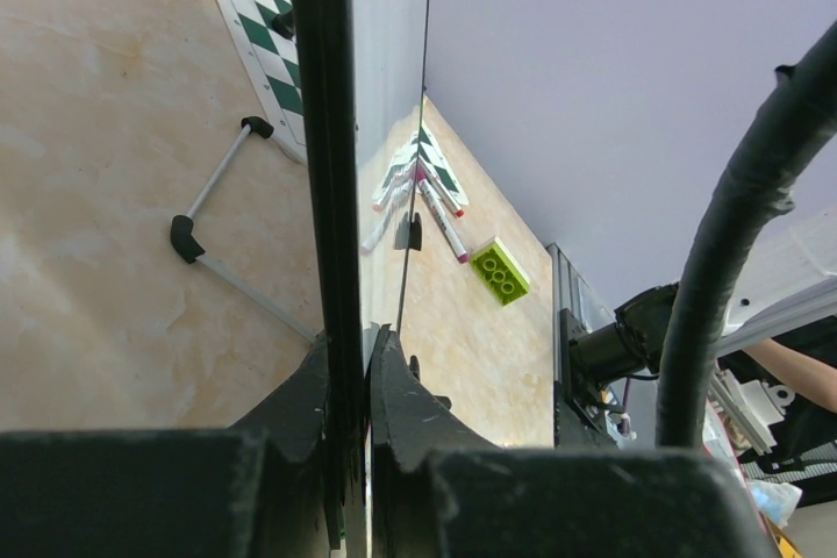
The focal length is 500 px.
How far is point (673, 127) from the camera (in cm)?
74.3
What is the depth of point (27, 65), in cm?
24.7
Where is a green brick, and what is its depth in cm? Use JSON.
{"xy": [499, 272], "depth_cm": 53.9}
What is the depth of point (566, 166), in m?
0.816
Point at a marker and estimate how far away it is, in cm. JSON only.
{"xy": [424, 186], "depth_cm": 54.7}
